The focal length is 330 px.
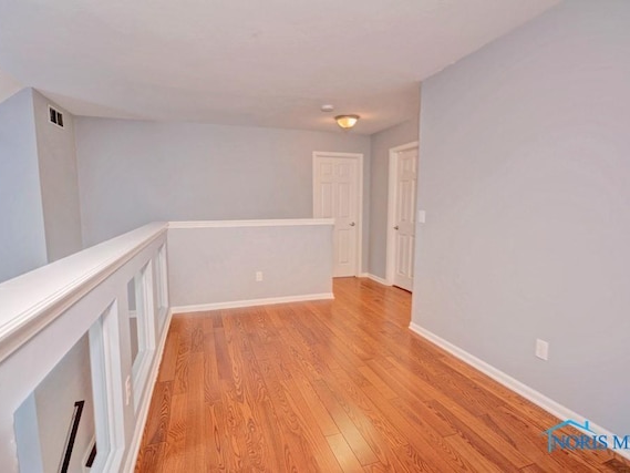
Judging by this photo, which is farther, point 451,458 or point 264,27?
point 264,27

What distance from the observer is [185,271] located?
3.69 m

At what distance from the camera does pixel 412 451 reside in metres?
1.67

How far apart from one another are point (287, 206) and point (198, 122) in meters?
1.67

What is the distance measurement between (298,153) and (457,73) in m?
2.78

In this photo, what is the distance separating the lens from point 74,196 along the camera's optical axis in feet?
13.1

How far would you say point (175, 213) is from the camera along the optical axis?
4.53m

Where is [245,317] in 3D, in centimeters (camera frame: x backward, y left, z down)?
(-356, 75, 87)

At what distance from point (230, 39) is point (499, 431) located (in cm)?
285

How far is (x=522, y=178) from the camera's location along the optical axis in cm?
210

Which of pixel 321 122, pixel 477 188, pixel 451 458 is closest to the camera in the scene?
pixel 451 458

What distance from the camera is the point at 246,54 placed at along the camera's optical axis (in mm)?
2421

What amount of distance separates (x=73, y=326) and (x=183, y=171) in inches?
151

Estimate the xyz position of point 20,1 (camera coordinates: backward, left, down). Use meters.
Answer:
(-1.75, 1.57, -1.25)

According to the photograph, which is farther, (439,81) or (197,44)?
(439,81)

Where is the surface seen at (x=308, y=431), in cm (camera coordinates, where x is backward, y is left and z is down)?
(-182, 4, 106)

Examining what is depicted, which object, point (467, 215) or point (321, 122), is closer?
point (467, 215)

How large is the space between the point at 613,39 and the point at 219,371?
3.01 metres

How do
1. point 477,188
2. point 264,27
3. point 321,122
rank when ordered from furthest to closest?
point 321,122 → point 477,188 → point 264,27

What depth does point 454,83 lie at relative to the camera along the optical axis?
259cm

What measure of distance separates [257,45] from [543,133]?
1895 mm

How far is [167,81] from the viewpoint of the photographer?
292 centimetres

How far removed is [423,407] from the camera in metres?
2.03
